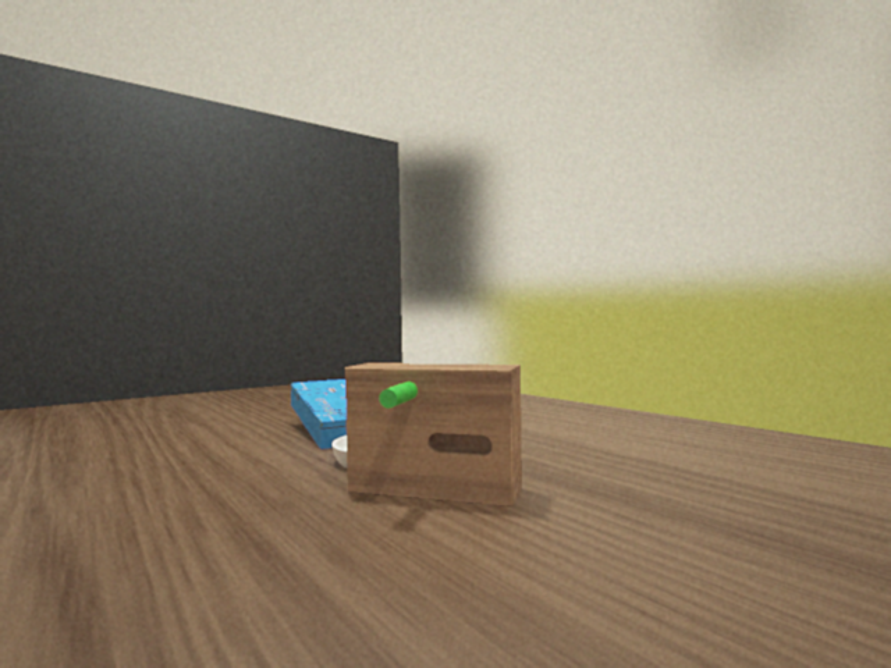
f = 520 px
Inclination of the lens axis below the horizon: 1 degree
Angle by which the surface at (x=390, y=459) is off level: 90 degrees
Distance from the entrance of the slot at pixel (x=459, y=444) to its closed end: 16 millimeters
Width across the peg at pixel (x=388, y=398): 11 millimeters
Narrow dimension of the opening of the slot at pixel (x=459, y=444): 13 millimeters
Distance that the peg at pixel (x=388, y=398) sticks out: 32 millimeters
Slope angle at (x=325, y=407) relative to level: 9 degrees
